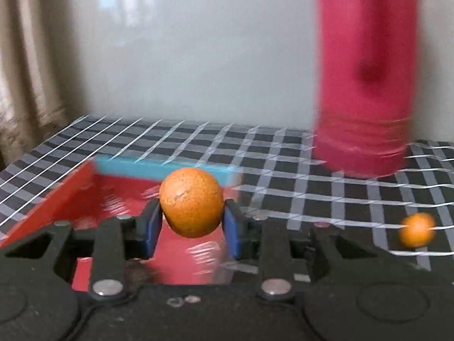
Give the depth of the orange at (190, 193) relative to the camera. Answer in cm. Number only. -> 12.3
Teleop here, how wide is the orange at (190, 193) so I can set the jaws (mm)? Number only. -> 28
